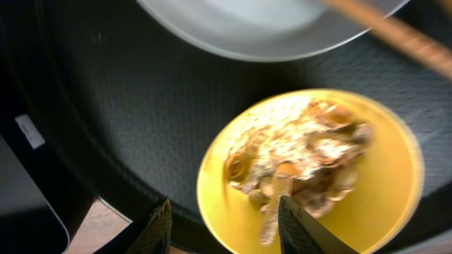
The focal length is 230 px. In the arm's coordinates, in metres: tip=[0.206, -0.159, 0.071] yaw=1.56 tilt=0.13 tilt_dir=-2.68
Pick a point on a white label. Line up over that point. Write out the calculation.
White label: at (37, 141)
Going straight down, the gripper lands at: (231, 142)
Offset right in the picture ≈ -0.138 m
Offset up in the picture ≈ 0.000 m
Picture right, in the arm's axes = (cos(yaw), sin(yaw)) = (cos(1.56), sin(1.56)) = (0.011, 1.000)
Picture up, in the arm's axes = (-sin(yaw), cos(yaw)) = (-1.000, 0.011)
Move = offset right * picture right + offset up * picture up = -0.138 * (0.011, 1.000) + 0.000 * (-1.000, 0.011) = (-0.002, -0.138) m
Target = tip + move = (0.206, -0.159) + (-0.002, -0.138) = (0.204, -0.297) m
Distance to move = sqrt((-0.002)^2 + (-0.138)^2) = 0.138 m
Already lined up (within 0.02 m)? 0.138 >= 0.02, so no
